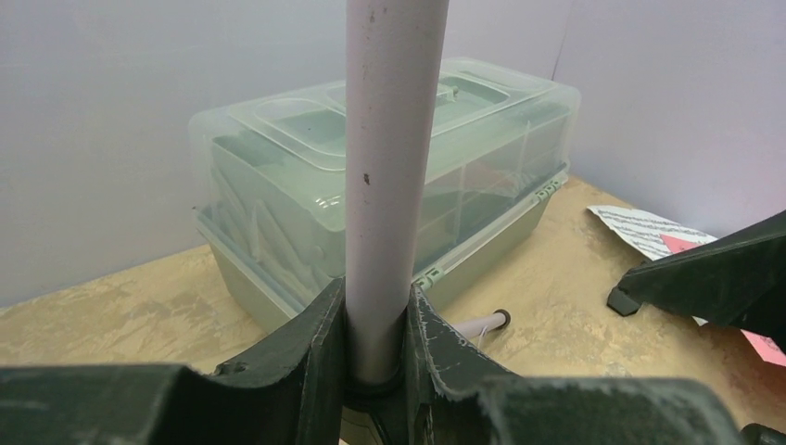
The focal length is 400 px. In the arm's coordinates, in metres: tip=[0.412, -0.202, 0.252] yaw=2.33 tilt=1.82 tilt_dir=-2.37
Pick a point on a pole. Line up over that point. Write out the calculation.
Pole: at (394, 27)
Going straight down, the gripper lands: below the image
Offset right in the image ≈ 0.001 m
Offset up in the image ≈ -0.030 m (measured in the arm's xy plane; from this camera angle, the point appears above the landing spot)
Image right, in the arm's axes = (cos(yaw), sin(yaw)) = (cos(2.33), sin(2.33)) = (-0.688, 0.725)
Image up, in the arm's axes = (-sin(yaw), cos(yaw)) = (-0.725, -0.688)
Move = offset right · image right + offset up · image up = 0.001 · (-0.688, 0.725) + (-0.030) · (-0.725, -0.688) = (0.021, 0.021) m
Target = tip + move = (0.412, -0.202) + (0.021, 0.021) = (0.433, -0.181) m
Distance to move = √(0.021² + 0.021²) = 0.030 m
Already lined up (within 0.02 m)? 0.030 ≥ 0.02, so no
